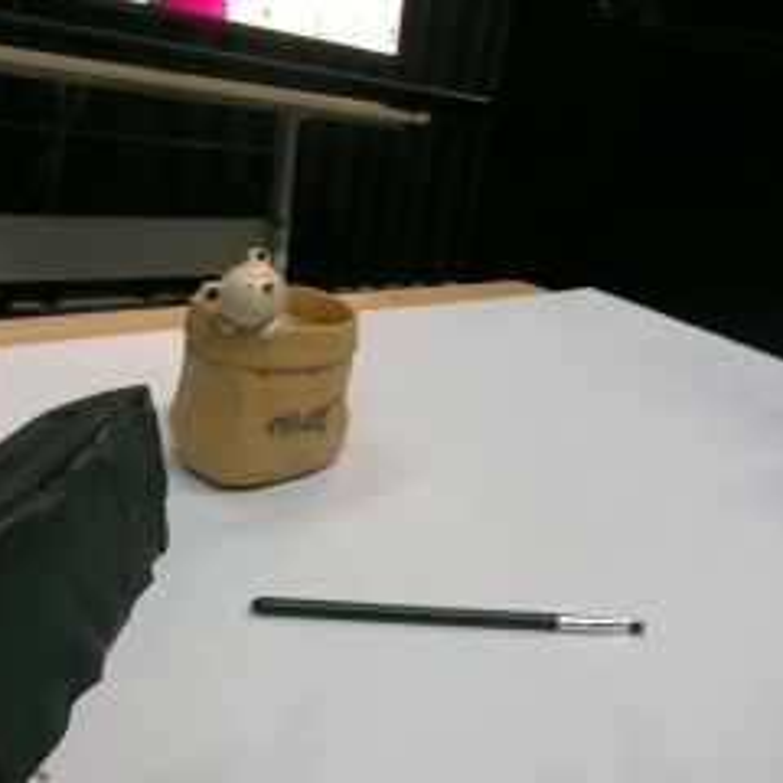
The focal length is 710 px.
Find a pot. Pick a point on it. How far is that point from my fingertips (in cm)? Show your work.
Where the fingertips would meet: at (508, 432), depth ≈ 11.2 cm
Pot: at (262, 393), depth ≈ 30.5 cm
Forward = object depth - fingertip depth = 30.5 - 11.2 = 19.3 cm
Right of the fingertips ≈ -8.7 cm
Down from the fingertips ≈ -0.6 cm
Total distance = √(forward² + right² + down²) = √(19.3² + (-8.7)² + (-0.6)²) = 21.2 cm
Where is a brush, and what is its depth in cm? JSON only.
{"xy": [445, 618], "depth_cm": 26.2}
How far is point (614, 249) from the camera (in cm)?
149.6
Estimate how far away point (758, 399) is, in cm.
56.9
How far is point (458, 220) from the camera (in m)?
2.897
